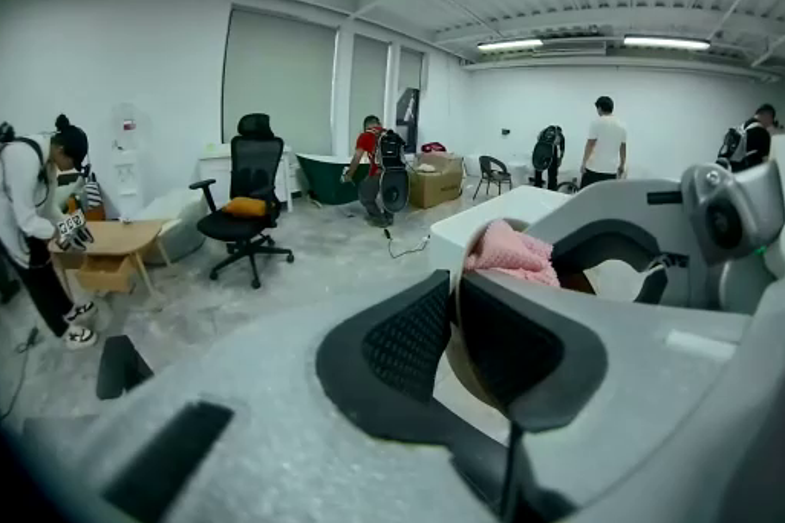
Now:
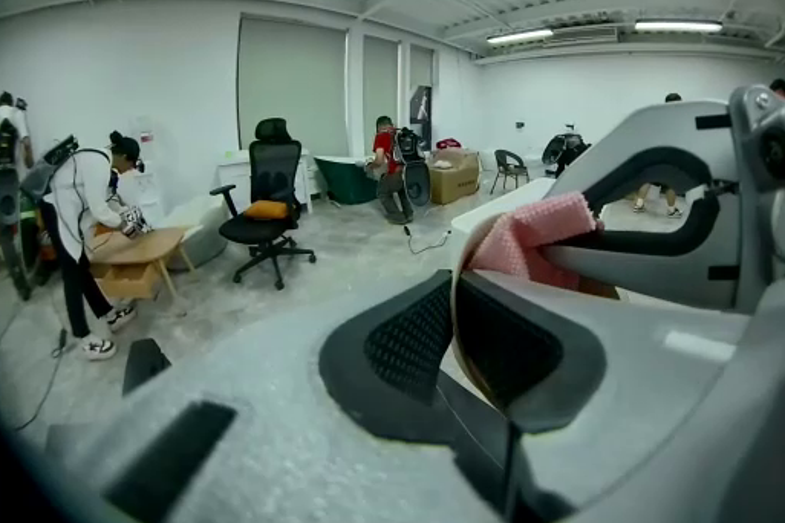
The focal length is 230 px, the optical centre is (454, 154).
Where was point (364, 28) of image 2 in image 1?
[355, 27]
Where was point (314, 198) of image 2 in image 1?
[295, 196]
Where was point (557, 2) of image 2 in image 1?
[549, 13]
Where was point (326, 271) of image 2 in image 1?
[304, 271]
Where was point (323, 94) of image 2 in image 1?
[310, 91]
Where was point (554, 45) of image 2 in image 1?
[543, 54]
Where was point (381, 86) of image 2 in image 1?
[369, 86]
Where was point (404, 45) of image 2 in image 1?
[395, 46]
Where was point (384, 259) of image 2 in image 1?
[363, 261]
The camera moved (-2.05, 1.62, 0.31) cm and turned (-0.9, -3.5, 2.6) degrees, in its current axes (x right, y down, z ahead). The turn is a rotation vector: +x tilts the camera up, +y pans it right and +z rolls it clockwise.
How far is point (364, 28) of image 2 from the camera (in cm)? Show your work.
Match in image 1: (355, 27)
Lens distortion: too large to triangulate
Estimated depth ≈ 328.1 cm
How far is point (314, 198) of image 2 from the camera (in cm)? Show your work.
Match in image 1: (295, 196)
Lens distortion: too large to triangulate
Estimated depth ≈ 300.4 cm
